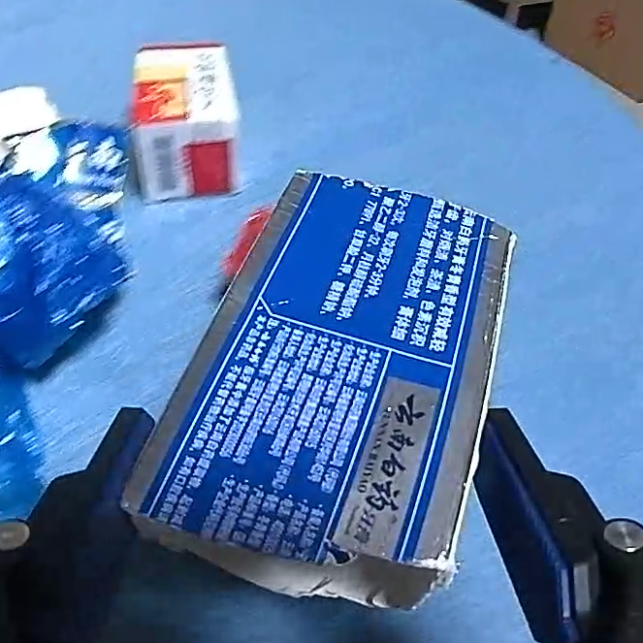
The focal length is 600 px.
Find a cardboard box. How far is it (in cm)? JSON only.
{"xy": [183, 136], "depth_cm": 26.7}
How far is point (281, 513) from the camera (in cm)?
8.7
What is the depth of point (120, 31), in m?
0.44
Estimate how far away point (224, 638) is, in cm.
16.3
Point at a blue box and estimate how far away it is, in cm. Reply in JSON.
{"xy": [312, 447], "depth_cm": 9.4}
